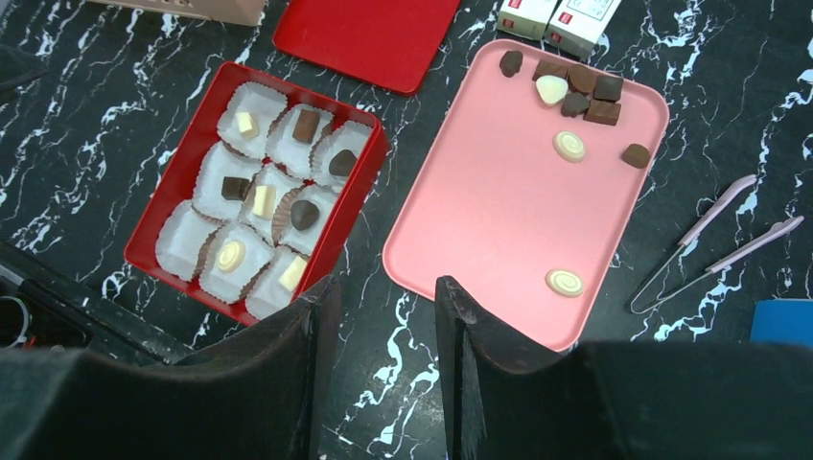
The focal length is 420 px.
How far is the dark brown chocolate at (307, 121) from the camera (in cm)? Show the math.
Actual size ≈ 3.7 cm
Edge pixels: (301, 140), (311, 110)
Apparent size = √((311 - 301)² + (140 - 110)²) = 32 px
Distance from the camera = focal length × actual size / apparent size = 420 × 3.7 / 32 = 48.6 cm
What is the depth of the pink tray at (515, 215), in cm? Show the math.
Actual size ≈ 22.2 cm
Edge pixels: (432, 148), (623, 228)
Apparent size = √((623 - 432)² + (228 - 148)²) = 207 px
Distance from the camera = focal length × actual size / apparent size = 420 × 22.2 / 207 = 45.0 cm
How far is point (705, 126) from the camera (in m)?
0.443
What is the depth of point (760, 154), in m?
0.431
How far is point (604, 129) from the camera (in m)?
0.453
